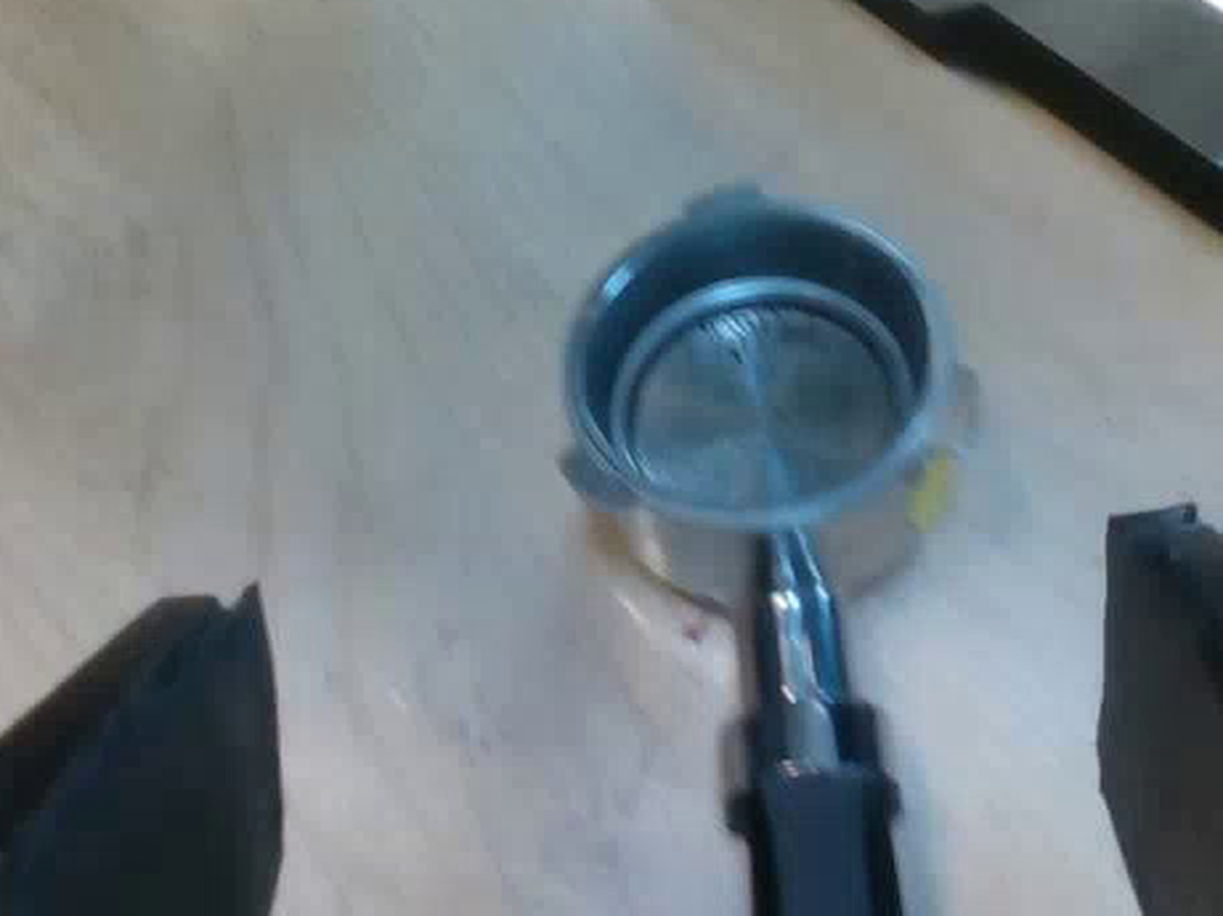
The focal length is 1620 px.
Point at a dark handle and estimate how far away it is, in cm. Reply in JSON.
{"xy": [815, 829], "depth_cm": 22.5}
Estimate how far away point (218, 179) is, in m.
0.309
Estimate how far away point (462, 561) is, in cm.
26.9
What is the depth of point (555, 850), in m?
0.246
